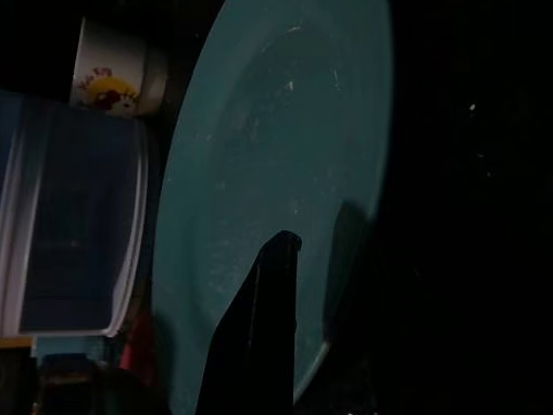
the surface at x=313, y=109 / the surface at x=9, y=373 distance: 55.0 centimeters
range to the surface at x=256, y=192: 19.1 centimeters
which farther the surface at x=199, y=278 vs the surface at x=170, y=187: The surface at x=170, y=187
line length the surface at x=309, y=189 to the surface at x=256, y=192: 4.2 centimeters
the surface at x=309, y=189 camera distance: 15.4 centimeters
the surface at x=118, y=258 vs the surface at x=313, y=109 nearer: The surface at x=313, y=109
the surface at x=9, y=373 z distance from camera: 53.8 centimeters
